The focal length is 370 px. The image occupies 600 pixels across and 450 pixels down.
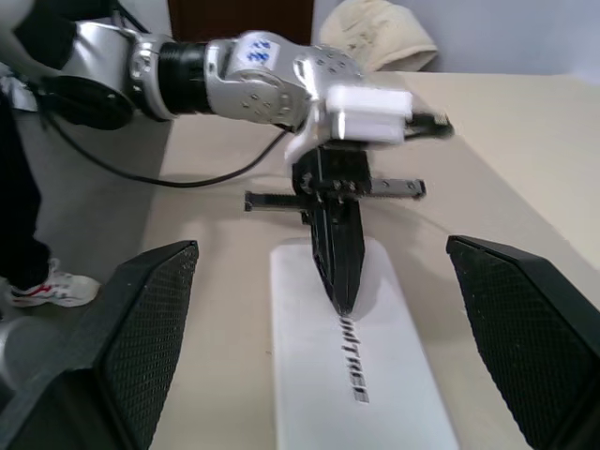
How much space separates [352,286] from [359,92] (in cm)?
12.0

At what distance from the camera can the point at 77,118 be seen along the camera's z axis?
0.960 ft

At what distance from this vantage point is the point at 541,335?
0.066 meters

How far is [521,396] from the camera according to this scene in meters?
0.071

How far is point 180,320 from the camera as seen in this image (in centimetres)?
8.6

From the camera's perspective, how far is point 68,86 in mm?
264

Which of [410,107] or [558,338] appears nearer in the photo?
[558,338]

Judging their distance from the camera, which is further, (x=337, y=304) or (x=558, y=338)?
(x=337, y=304)

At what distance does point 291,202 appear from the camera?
0.944 feet

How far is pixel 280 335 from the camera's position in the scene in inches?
9.16

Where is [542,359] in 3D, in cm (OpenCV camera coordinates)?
(4.4, 2.4, 6.6)

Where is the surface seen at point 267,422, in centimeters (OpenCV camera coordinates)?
(-1.5, 10.5, 19.7)

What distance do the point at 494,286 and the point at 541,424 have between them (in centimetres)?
2.7

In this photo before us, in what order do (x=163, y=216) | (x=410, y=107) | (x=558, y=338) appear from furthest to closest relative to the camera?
(x=163, y=216)
(x=410, y=107)
(x=558, y=338)

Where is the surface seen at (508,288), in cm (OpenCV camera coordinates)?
(4.4, 1.3, 7.6)

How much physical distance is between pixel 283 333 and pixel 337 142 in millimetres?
126

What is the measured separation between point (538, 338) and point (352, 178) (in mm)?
177

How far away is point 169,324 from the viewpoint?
7.8 centimetres

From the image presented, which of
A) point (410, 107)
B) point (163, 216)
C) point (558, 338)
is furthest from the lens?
point (163, 216)

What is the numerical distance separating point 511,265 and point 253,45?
0.237 m

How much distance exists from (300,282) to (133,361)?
0.675ft

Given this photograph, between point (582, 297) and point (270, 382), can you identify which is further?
point (270, 382)

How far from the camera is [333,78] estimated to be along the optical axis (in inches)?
9.82
